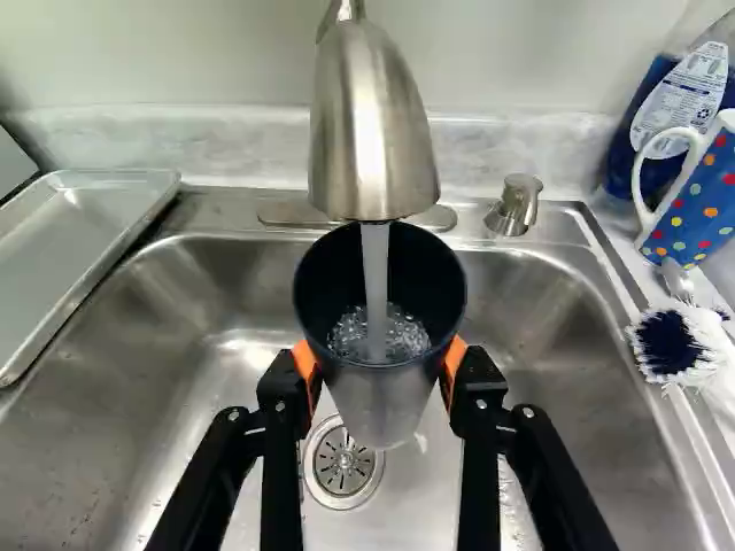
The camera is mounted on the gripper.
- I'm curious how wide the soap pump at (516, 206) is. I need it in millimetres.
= 45
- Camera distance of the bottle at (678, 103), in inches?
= 10.2
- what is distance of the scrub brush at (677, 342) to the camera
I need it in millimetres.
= 204
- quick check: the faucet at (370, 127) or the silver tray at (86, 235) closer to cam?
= faucet
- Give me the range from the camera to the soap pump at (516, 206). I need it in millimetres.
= 317
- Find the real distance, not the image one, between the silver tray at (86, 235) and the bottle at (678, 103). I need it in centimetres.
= 69.1
